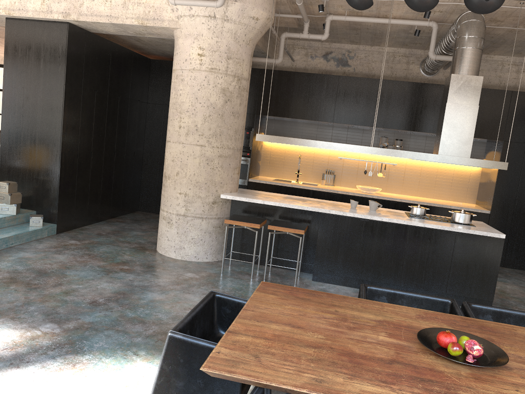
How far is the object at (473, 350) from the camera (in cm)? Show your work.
Edges: (472, 339), (472, 362)
True size ~ 11.7 cm
Size in pixels = 362 - 339 = 23 px
Focal length ~ 450 px
Depth = focal length * true size / size in pixels = 450 * 11.7 / 23 = 228.9 cm
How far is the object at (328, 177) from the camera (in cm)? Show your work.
Edges: (328, 169), (328, 185)
True size ~ 33.6 cm
Size in pixels = 185 - 169 = 16 px
Depth = focal length * true size / size in pixels = 450 * 33.6 / 16 = 945.0 cm
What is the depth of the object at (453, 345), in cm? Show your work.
Edges: (436, 338), (464, 347)
True size ~ 15.3 cm
Size in pixels = sqrt((464 - 436)**2 + (347 - 338)**2) = 29 px
Depth = focal length * true size / size in pixels = 450 * 15.3 / 29 = 237.4 cm
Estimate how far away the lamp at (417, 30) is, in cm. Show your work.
Edges: (417, 25), (415, 36)
True size ~ 17.2 cm
Size in pixels = sqrt((417 - 415)**2 + (36 - 25)**2) = 11 px
Depth = focal length * true size / size in pixels = 450 * 17.2 / 11 = 703.6 cm
